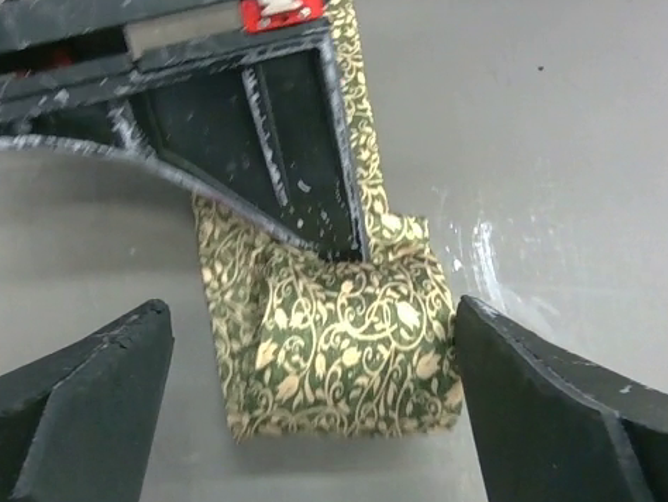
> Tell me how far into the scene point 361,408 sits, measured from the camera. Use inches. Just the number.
5.9
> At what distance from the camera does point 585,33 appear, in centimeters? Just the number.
23.9
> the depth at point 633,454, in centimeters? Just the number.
6.7
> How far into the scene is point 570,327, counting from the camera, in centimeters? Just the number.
20.1
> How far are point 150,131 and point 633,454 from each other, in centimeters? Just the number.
14.0
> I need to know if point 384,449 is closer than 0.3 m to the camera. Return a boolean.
True
